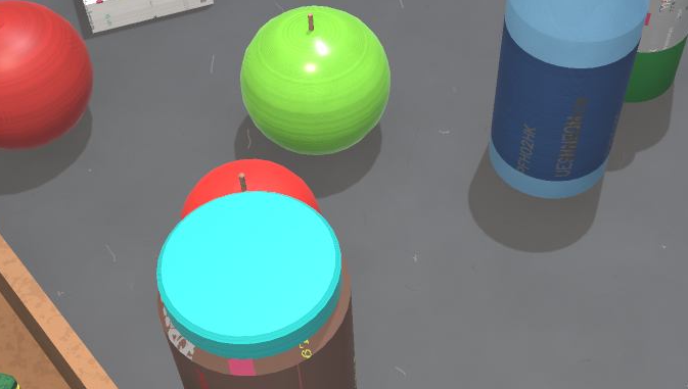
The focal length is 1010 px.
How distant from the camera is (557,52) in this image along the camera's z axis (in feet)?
1.499

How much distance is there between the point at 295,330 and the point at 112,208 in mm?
219

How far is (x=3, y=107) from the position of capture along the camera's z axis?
521 mm

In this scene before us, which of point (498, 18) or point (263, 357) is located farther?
point (498, 18)

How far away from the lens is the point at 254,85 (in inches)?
20.55

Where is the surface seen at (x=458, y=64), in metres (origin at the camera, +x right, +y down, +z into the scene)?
(0.068, -0.077, 0.603)

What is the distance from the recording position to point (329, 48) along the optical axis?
511 millimetres

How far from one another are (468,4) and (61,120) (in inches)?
10.19

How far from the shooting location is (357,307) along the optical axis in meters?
0.501

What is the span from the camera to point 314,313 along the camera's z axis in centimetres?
36.1

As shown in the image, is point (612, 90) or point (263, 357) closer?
point (263, 357)

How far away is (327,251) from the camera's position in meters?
0.376

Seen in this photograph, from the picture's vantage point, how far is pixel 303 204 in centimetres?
39.0

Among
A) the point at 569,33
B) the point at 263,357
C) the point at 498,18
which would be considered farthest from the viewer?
the point at 498,18

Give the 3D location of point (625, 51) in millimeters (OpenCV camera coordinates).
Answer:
(129, -66, 462)

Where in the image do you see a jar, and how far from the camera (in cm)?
(261,325), 35.8 cm

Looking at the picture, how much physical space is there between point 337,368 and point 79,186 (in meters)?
0.223

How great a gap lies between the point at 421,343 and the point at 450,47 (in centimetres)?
20.5
